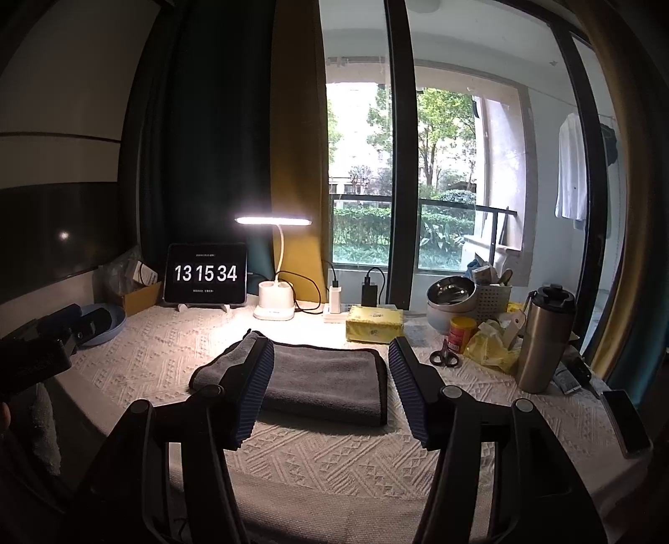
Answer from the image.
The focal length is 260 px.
[request] At what distance from the camera does pixel (426, 211) appear? A rough figure will do.
[reply] approximately 217cm
[request] What's the distance to pixel (456, 334) from the camera position? A rough figure will do.
[reply] approximately 46cm
[request] How much is the distance from pixel (320, 205) to pixel (456, 334)? A rough figure will do.
[reply] approximately 42cm
[request] Quick check: how far is pixel (426, 252) from pixel (408, 434)? A rough figure will do.
[reply] approximately 222cm
[request] depth from camera for pixel (426, 252)
A rough figure will do.
[reply] approximately 231cm
